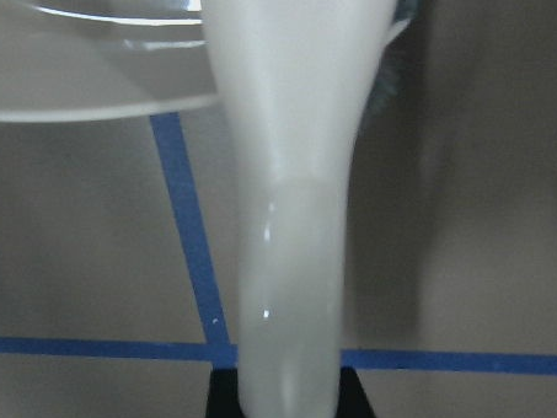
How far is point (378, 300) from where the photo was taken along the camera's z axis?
0.199 meters

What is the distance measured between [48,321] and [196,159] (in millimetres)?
107

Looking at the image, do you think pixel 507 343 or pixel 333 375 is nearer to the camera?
pixel 333 375

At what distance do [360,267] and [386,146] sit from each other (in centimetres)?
4.5

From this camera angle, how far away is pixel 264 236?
4.62 inches

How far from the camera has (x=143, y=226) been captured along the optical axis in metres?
0.197

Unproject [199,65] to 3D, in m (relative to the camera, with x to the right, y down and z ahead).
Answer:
(-0.021, -0.038, 0.149)

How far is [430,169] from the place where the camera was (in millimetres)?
169

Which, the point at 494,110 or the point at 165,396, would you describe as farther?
the point at 165,396

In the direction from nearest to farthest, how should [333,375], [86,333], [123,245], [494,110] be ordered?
1. [333,375]
2. [494,110]
3. [123,245]
4. [86,333]

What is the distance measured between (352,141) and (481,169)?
2.59 inches

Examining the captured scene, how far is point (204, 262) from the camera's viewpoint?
0.663 feet

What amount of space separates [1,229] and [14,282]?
0.086 feet

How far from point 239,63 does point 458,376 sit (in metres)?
0.156

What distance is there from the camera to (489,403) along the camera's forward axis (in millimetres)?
216

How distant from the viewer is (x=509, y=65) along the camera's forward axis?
0.150m

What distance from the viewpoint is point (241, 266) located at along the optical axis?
0.124 meters

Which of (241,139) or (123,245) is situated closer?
(241,139)

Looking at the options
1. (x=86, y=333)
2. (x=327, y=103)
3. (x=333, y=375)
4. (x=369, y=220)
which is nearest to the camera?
(x=327, y=103)

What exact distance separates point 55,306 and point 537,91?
0.618 feet

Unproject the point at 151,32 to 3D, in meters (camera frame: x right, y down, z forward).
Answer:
(-0.034, -0.048, 0.150)

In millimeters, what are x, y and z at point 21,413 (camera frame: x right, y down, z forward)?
(-124, 99, 270)

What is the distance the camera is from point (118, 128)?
17.7cm
